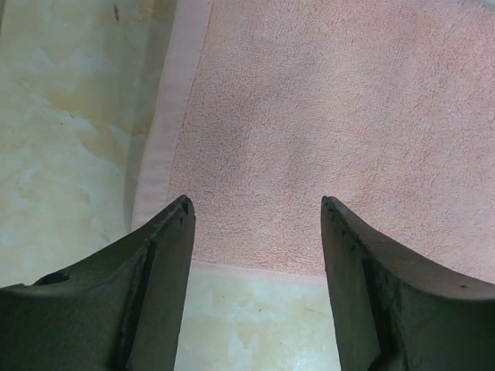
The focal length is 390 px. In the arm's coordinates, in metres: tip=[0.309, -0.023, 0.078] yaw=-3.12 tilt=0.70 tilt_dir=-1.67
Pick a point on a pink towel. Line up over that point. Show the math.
Pink towel: pixel (362, 89)
Spot straight below the gripper: (245, 171)
Gap right in the picture ≈ 0.064 m
Gap up in the picture ≈ 0.045 m
Picture right, in the arm's axes = (cos(yaw), sin(yaw)) = (cos(-3.12), sin(-3.12)) = (-1.000, -0.022)
Picture up, in the arm's axes = (-sin(yaw), cos(yaw)) = (0.022, -1.000)
Move = gap right * picture right + gap up * picture up = 0.064 * (-1.000, -0.022) + 0.045 * (0.022, -1.000) = (-0.063, -0.046) m
New position = tip + move = (0.309, -0.023) + (-0.063, -0.046) = (0.246, -0.069) m
Length of the move = sqrt((-0.063)^2 + (-0.046)^2) = 0.078 m
Lined up to begin with (within 0.02 m)? 0.078 >= 0.02, so no
